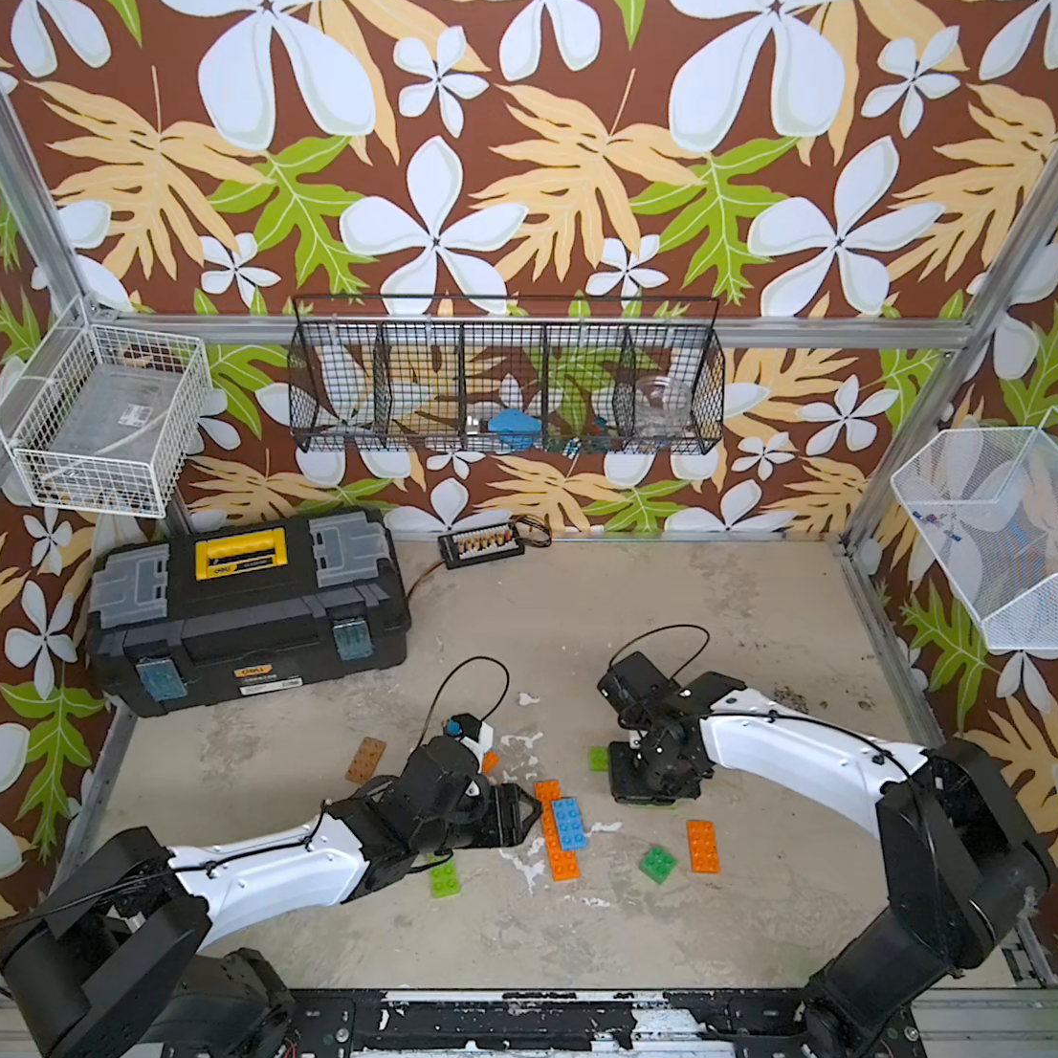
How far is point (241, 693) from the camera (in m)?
1.004
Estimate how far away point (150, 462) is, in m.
0.771
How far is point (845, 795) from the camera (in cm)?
52.0
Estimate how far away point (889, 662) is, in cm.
110.3
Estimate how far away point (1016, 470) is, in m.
0.886
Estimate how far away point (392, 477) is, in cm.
118.5
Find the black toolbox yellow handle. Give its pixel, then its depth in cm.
(215, 609), 90.9 cm
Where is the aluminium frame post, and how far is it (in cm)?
(968, 352), 95.9 cm
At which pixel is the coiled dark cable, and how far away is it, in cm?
(549, 540), 123.1 cm
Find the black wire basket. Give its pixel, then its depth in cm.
(498, 373), 98.5 cm
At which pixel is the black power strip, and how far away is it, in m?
(460, 549), 1.201 m
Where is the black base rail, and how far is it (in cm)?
(765, 1032), 75.7 cm
